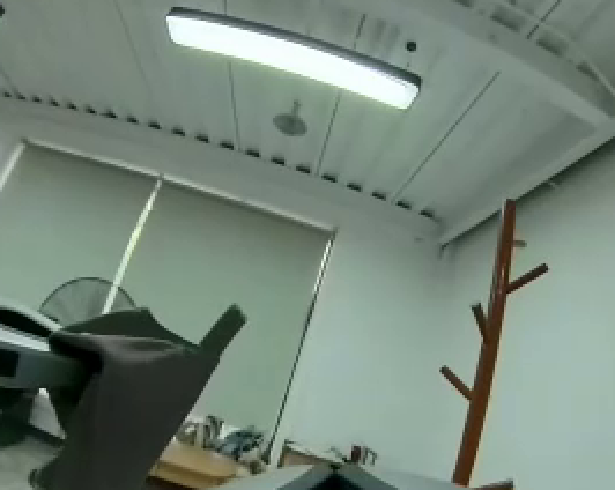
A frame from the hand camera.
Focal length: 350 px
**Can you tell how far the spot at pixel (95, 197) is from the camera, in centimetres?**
308.9cm

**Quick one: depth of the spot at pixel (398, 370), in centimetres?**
274.8cm

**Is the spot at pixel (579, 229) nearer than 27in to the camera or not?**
No

